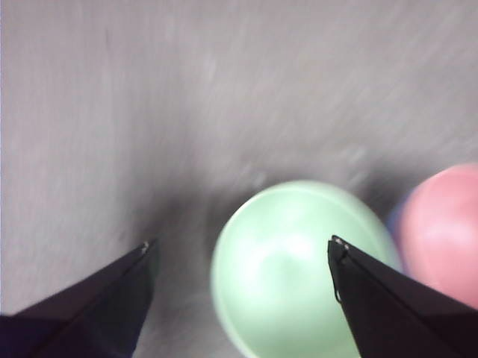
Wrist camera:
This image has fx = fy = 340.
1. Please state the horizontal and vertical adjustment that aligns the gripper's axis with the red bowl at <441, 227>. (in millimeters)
Right by 186 mm and down by 84 mm.
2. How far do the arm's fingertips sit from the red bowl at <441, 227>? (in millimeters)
267 mm.
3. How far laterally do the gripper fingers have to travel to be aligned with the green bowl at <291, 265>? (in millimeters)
Right by 46 mm.
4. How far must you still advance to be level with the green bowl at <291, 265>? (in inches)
6.6 in.
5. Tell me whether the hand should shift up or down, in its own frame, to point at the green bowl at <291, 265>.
Down.
